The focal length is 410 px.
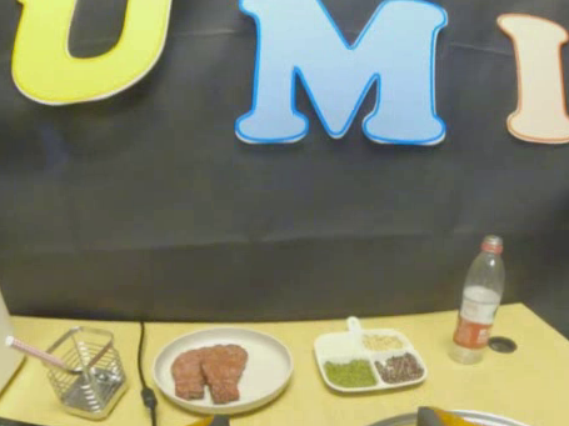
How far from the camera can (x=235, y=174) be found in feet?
2.185

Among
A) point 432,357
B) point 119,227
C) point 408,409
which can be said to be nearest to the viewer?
point 408,409

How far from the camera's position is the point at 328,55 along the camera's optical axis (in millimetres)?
619

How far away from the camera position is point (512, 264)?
2.388ft

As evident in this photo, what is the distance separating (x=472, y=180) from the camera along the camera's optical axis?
2.234ft

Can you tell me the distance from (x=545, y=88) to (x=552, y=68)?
0.056 metres

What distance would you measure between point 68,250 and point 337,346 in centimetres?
52.7

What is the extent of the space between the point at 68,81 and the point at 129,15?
0.165m

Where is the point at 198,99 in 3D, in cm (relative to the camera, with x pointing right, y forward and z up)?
(-14.5, 63.0, 21.6)

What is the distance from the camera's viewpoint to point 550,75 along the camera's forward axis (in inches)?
25.07

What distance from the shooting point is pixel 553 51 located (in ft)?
2.041

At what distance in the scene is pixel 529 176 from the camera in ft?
2.241

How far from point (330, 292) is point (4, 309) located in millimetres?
594

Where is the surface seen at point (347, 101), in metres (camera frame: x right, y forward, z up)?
(0.102, 0.644, 0.214)

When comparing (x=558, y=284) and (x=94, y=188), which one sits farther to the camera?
(x=558, y=284)

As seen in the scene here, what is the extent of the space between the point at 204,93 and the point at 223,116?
0.056 metres

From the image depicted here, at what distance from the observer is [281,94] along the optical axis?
636 millimetres

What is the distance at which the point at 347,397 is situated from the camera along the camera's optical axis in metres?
0.498

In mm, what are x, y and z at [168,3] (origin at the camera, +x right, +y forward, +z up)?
(-204, 576, 411)

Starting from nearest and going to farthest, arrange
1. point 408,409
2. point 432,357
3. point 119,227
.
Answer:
point 408,409, point 432,357, point 119,227

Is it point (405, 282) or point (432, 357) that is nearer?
point (432, 357)

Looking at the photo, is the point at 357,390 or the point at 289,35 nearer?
the point at 357,390

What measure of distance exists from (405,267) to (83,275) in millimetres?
617
